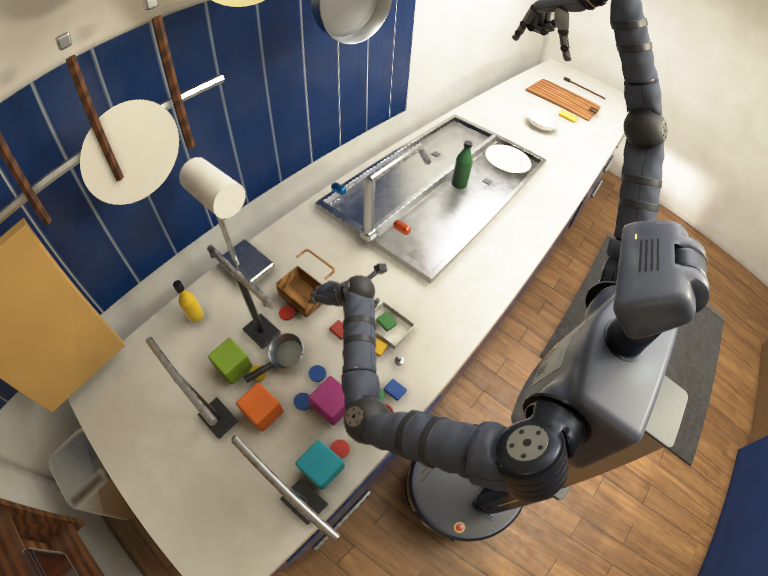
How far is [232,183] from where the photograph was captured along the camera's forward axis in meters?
0.944

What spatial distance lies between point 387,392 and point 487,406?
3.617 ft

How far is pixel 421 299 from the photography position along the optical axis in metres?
1.290

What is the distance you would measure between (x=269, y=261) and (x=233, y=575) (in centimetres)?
97.7

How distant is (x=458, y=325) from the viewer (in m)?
1.238

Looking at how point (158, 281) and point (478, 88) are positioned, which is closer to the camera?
point (158, 281)

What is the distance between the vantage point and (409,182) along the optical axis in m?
1.637

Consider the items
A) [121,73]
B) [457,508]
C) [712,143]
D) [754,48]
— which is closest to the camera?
[121,73]

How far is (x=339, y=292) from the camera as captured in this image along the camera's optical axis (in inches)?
36.58

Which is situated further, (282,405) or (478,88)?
(478,88)

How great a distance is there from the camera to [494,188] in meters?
1.649

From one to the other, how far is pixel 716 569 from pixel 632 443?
209.5 cm

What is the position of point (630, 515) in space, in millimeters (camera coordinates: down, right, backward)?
(1225, 1327, -1598)

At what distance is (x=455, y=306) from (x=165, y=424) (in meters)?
0.978

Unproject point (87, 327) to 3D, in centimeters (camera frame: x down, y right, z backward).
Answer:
(11.2, -83.8, -89.9)

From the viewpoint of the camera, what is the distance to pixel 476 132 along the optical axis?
1.921 meters

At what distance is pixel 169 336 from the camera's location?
115.7cm

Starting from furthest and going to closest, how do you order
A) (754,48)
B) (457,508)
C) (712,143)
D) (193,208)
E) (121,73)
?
(712,143), (754,48), (457,508), (193,208), (121,73)

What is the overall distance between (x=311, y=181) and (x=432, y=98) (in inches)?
38.15

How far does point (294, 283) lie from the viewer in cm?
130.1

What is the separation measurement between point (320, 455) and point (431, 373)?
408 mm

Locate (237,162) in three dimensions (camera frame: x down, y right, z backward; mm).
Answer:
(-467, -545, -1355)

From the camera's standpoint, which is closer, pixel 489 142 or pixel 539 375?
pixel 539 375
